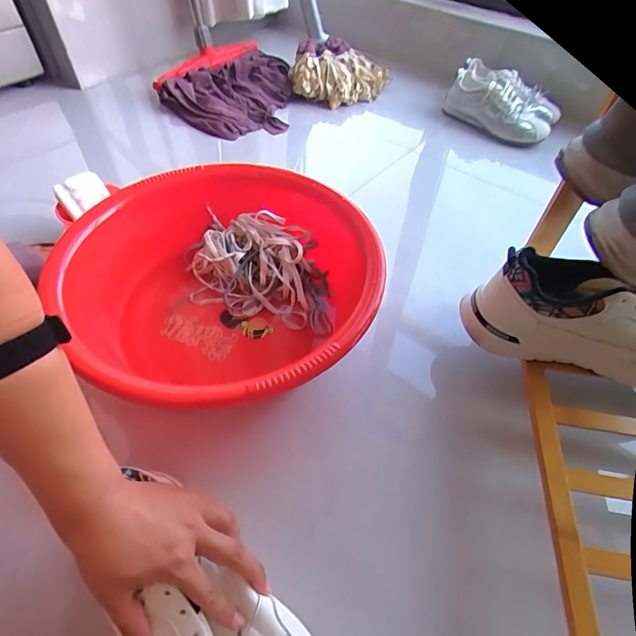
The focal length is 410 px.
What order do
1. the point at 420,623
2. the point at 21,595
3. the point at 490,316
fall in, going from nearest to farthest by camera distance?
the point at 420,623 → the point at 490,316 → the point at 21,595

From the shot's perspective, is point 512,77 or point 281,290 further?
point 512,77

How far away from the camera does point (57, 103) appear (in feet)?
3.536

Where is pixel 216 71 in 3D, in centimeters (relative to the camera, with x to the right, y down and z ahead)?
(-25.8, -62.4, 103.7)

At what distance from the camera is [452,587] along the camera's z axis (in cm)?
39.4

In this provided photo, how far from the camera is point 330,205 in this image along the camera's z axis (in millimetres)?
566

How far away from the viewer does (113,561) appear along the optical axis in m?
0.291

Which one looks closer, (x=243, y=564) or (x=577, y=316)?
(x=243, y=564)

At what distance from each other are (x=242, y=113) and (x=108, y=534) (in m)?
0.897

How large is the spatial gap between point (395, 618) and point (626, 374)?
0.361 m

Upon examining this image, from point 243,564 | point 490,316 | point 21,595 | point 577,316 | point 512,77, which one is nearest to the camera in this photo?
point 243,564

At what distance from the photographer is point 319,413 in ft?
1.622

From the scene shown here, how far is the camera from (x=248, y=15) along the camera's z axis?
42.96 inches

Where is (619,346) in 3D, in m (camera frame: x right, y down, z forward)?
(0.322, 0.030, 0.438)

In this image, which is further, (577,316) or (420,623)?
(577,316)

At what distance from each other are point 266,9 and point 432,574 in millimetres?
1324

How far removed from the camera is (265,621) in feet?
1.062

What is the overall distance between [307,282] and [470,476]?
0.326 metres

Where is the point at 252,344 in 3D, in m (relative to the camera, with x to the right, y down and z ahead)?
(-0.088, 0.035, 0.547)

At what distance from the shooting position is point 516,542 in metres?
0.406

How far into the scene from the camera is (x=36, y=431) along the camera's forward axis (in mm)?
273

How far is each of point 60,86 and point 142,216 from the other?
0.716m

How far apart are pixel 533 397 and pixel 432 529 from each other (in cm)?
19.0
